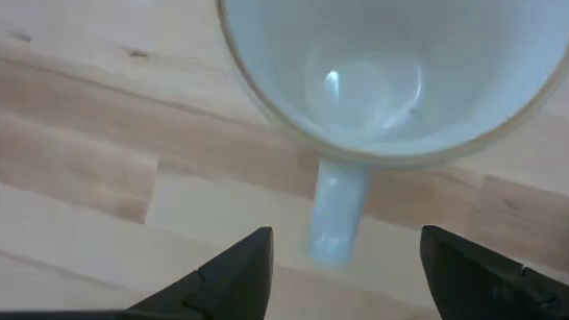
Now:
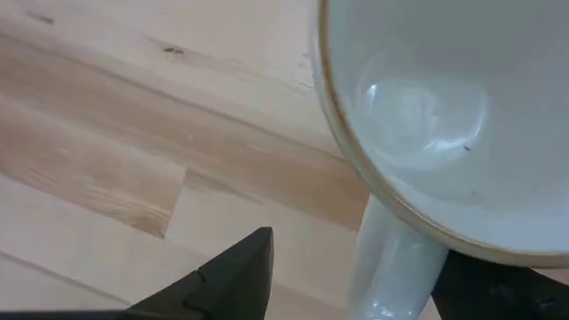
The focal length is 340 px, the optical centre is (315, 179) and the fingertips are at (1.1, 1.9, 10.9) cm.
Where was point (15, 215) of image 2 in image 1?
[10, 216]
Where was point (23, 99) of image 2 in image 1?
[12, 111]
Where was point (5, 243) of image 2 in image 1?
[2, 241]
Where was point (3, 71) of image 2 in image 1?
out of view
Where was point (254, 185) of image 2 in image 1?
[219, 167]
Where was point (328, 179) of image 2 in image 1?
[283, 155]
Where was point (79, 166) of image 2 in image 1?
[65, 165]
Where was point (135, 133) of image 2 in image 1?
[111, 132]
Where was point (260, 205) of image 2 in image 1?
[225, 186]
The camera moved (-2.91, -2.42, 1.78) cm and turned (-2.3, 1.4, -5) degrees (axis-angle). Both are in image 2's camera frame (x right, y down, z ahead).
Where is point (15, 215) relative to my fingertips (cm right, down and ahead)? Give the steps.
In image 1: (10, 216)
Lens distortion: small
With the camera's turn undone = (10, 216) rotated by (2.3, -1.4, 5) degrees = (-6, 175)
Shift in y = 175 - 215 = -40 px
Pixels from centre = 175 - 179 = -4 px
Depth = (focal length × move down - pixels from centre × move ahead) / shift = (340 × (-2.42) - (-4) × 1.78) / (-40) = (-822.8 - (-7.12)) / (-40) = -815.68 / (-40) = 20.4 cm
Right of the camera ≈ -18.3 cm
Down from the camera ≈ 2.2 cm
From the fingertips = (right, down, depth) - fingertips = (-18.3, 2.2, 20.4) - (1.1, 1.9, 10.9) = (-19.4, 0.3, 9.5) cm
Between the fingers? no
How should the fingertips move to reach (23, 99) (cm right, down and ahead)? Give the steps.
In image 1: (12, 111)
Lens distortion: small
With the camera's turn undone = (12, 111) rotated by (2.3, -1.4, 5) degrees = (1, 67)
Shift in y = 67 - 99 = -32 px
Pixels from centre = 67 - 179 = -112 px
Depth = (focal length × move down - pixels from centre × move ahead) / shift = (340 × (-2.42) - (-112) × 1.78) / (-32) = (-822.8 - (-199.36)) / (-32) = -623.44 / (-32) = 19.5 cm
Right of the camera ≈ -17.0 cm
Down from the camera ≈ -4.7 cm
From the fingertips = (right, down, depth) - fingertips = (-17.0, -4.7, 19.5) - (1.1, 1.9, 10.9) = (-18.1, -6.6, 8.6) cm
Between the fingers? no
